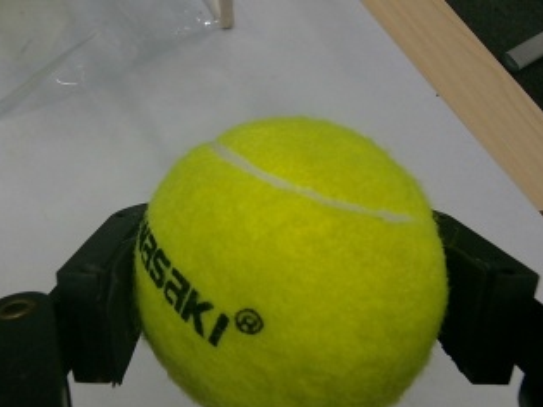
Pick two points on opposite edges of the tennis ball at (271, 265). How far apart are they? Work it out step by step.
Physical size ≈ 5.8 cm
Endpoints: (137, 265), (443, 265)
Size in pixels = 443 − 137 = 306 px
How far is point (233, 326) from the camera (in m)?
0.062
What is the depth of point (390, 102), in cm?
29.2
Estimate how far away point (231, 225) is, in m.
0.064
